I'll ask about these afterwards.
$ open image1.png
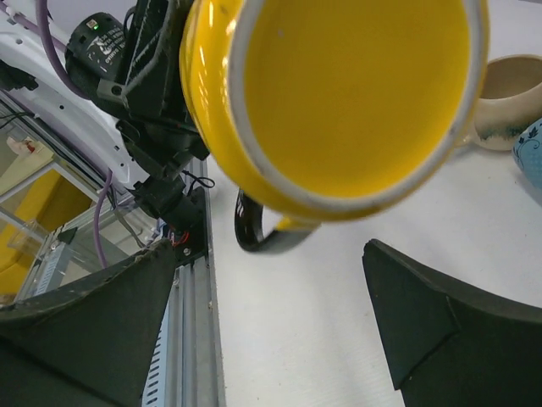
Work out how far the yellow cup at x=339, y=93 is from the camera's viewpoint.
~3.2 inches
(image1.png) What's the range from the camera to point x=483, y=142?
~15.8 inches
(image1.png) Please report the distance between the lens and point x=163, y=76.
~6.1 inches
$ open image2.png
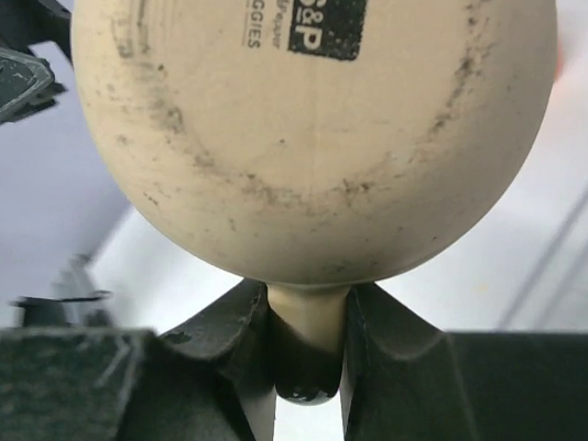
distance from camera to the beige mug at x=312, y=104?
~2.8 inches
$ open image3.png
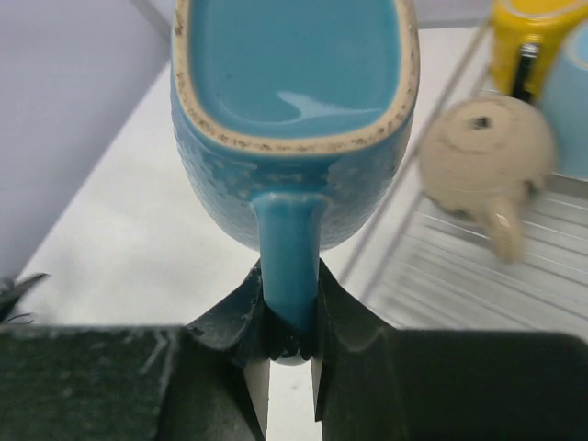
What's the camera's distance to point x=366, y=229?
~16.6 inches
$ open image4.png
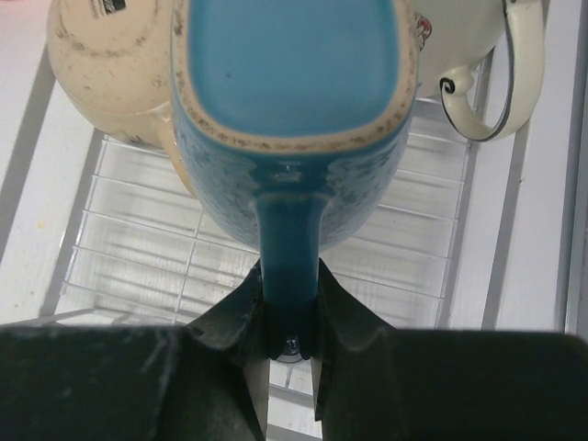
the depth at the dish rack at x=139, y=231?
~11.5 inches
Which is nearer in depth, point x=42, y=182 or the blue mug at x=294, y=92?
the blue mug at x=294, y=92
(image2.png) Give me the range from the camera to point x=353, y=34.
~2.7 inches
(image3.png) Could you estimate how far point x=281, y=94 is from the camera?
~2.8 inches
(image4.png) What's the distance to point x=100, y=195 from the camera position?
~11.7 inches
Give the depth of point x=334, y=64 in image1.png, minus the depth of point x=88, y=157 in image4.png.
-8.8 inches
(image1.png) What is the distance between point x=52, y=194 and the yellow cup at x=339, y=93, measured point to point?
~120.2 inches
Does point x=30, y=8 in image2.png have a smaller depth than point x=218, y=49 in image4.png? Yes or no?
no
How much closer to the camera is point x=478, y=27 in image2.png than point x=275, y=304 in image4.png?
1.2 inches
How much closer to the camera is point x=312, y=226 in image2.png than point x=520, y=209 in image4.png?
7.7 inches
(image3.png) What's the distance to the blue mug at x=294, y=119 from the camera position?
~2.8 inches
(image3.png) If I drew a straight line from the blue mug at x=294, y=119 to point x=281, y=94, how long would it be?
~0.2 inches
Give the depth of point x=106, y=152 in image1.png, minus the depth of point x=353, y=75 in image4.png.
16.8 inches
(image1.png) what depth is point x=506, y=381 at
~2.4 inches
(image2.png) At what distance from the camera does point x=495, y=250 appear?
~15.5 inches
